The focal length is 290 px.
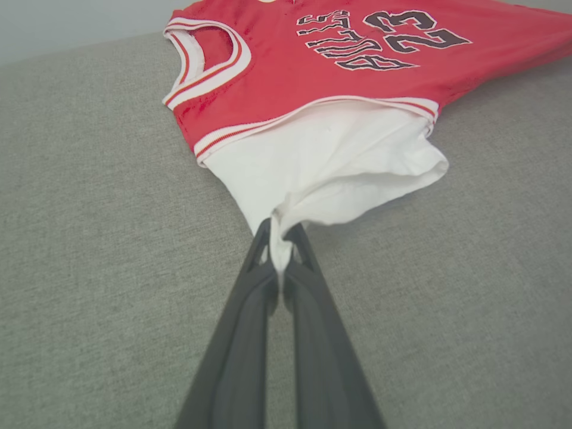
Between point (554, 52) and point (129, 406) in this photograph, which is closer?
point (129, 406)

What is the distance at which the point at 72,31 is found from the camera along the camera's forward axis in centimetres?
44.0

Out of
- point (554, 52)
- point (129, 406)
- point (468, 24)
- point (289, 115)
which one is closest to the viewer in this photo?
point (129, 406)

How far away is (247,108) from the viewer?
236 millimetres

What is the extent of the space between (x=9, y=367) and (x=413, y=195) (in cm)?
25.6

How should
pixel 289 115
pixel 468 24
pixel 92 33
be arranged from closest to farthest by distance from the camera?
pixel 289 115 → pixel 468 24 → pixel 92 33

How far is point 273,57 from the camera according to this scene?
11.10 inches

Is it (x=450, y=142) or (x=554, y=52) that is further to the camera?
(x=554, y=52)

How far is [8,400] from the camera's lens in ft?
0.474

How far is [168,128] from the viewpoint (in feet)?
0.761

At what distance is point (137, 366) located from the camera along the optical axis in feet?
0.494

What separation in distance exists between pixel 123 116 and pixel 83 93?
0.210 feet

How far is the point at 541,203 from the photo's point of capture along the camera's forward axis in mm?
196

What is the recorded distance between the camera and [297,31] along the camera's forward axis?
31.5cm

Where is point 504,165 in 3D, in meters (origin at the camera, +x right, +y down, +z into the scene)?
(0.163, -0.036, 0.210)

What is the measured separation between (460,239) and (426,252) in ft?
0.085

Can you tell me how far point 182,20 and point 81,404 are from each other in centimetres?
36.0

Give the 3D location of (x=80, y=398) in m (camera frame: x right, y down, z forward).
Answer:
(-0.102, 0.091, 0.145)

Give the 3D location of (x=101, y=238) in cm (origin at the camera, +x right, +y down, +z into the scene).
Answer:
(-11.5, 1.5, 18.4)

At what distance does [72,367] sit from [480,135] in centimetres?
30.9

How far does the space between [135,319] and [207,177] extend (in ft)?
0.323

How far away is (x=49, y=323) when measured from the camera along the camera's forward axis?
0.526 feet

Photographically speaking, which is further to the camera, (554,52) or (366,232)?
(554,52)
